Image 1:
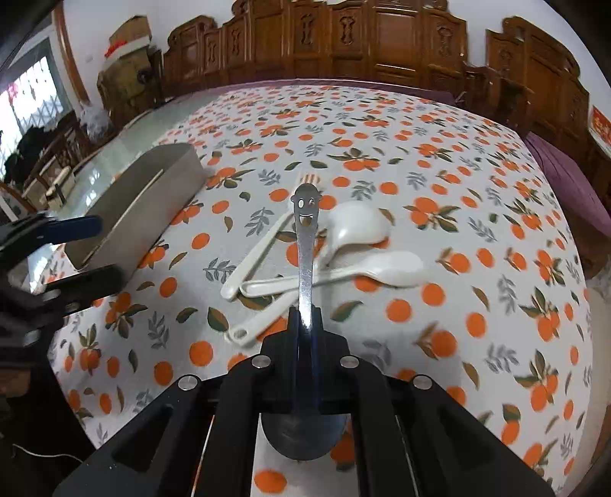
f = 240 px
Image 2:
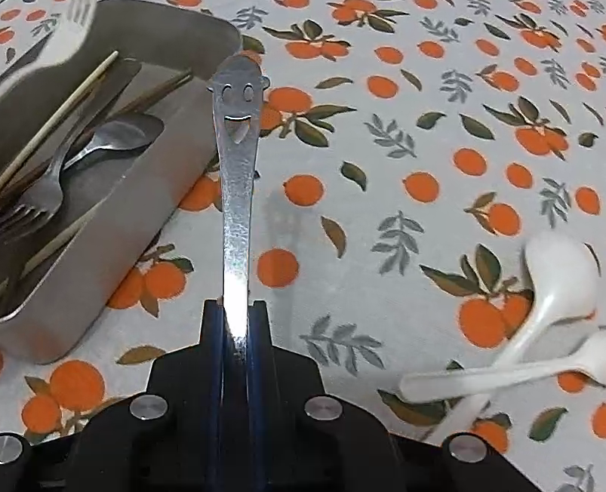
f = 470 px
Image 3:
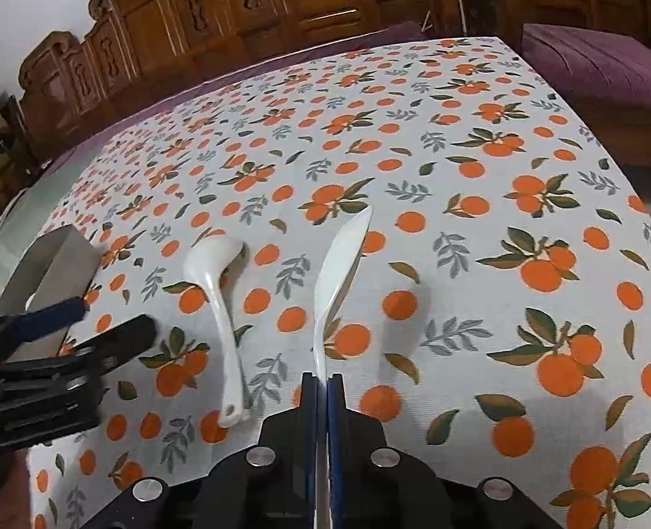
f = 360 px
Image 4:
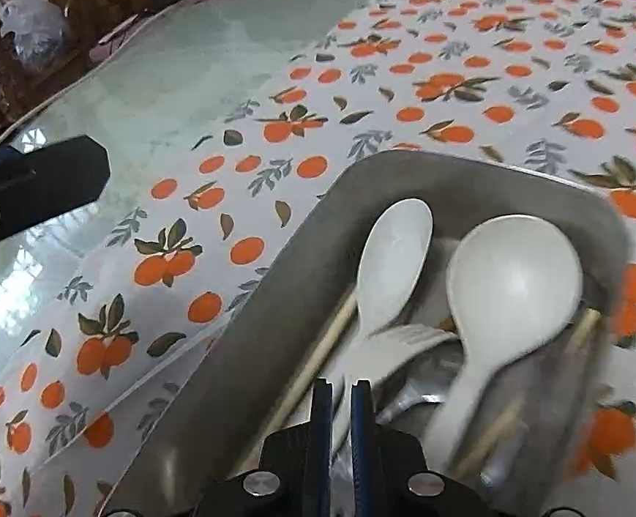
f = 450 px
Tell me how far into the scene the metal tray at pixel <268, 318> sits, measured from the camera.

0.175 m

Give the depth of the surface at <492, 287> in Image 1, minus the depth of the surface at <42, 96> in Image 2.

-0.095 m

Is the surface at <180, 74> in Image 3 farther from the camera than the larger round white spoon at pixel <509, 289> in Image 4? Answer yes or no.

yes

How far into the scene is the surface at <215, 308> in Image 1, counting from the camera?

0.178 m

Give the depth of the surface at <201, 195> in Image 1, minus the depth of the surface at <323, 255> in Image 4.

0.072 m

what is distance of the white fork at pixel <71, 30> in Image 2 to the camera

0.189 m

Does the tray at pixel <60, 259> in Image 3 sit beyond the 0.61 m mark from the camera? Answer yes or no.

no

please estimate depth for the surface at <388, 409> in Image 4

0.161 m

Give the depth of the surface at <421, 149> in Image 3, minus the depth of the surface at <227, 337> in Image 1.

0.146 m

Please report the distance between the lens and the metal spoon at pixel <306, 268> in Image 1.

0.133 m

